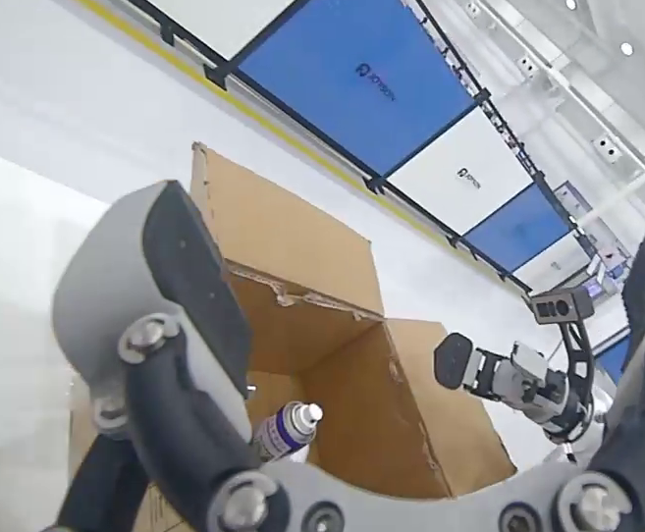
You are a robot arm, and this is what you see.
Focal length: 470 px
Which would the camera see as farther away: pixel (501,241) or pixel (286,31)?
pixel (501,241)
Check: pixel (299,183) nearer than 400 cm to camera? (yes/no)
yes
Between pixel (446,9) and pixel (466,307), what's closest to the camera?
pixel (466,307)
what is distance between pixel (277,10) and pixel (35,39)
111 cm
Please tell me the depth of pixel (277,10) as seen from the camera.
232 cm
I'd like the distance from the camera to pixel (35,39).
168 cm
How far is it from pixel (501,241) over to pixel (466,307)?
127 cm
